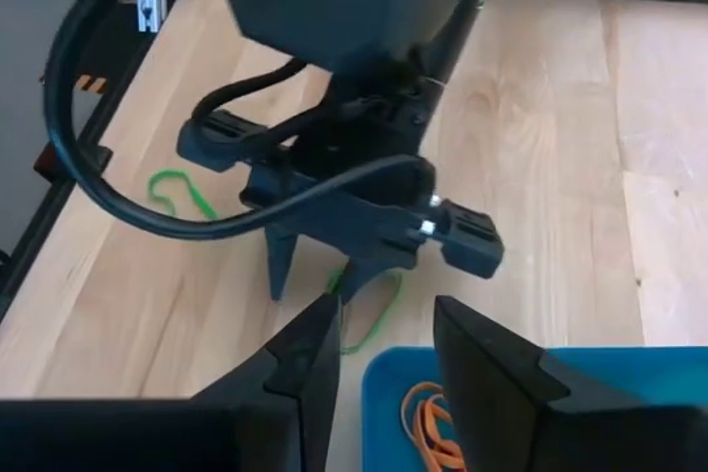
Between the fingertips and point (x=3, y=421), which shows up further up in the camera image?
the fingertips
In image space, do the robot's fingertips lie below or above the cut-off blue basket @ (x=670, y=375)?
above
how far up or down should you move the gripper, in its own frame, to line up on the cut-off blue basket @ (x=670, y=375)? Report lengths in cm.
9.0 cm down
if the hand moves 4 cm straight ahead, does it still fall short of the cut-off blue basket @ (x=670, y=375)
yes
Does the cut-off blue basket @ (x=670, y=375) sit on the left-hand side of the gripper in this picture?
no
